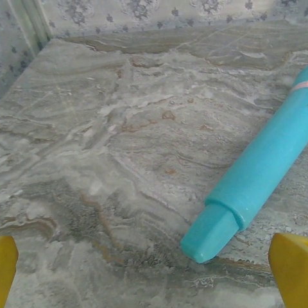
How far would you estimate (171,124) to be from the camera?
26.0 centimetres

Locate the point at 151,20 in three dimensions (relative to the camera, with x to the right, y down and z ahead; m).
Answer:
(-0.005, -0.234, 0.439)

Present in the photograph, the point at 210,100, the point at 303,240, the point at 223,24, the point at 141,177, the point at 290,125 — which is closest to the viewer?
the point at 303,240

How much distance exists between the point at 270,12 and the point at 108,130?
1.119ft

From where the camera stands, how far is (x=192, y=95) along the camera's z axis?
288 millimetres

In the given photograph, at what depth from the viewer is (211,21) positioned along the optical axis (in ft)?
1.41

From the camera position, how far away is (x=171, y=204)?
0.20 m

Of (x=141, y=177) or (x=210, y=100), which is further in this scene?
(x=210, y=100)

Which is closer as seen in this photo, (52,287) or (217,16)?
(52,287)

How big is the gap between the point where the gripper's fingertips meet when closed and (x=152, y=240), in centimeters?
9.1

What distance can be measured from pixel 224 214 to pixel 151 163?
8.8cm

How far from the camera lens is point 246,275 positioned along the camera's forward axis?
16.0cm

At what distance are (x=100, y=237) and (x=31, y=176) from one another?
3.95 inches

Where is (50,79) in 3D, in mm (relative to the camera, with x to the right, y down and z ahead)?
(-149, -108, 353)

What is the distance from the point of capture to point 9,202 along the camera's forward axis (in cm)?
21.4

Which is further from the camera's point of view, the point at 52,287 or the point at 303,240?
the point at 52,287

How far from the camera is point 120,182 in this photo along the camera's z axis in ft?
0.71

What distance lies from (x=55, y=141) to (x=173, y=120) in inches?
4.99

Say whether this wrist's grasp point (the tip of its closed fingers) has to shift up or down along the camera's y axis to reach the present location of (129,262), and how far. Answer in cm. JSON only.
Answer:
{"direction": "down", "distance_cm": 3.9}

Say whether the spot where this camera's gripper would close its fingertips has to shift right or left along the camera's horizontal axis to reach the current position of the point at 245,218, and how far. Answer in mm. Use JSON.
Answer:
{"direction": "right", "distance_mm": 62}

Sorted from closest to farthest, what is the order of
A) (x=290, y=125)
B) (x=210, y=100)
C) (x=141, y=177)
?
(x=290, y=125)
(x=141, y=177)
(x=210, y=100)

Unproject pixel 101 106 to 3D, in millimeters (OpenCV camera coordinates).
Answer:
(-62, -56, 294)

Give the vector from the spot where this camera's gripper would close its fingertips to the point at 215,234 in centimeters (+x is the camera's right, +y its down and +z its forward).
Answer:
(4.2, 1.4, 6.2)

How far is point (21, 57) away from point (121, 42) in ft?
0.63

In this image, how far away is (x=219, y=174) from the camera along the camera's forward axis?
21.3cm

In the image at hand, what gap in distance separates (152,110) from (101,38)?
0.23 m

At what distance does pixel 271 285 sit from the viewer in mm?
155
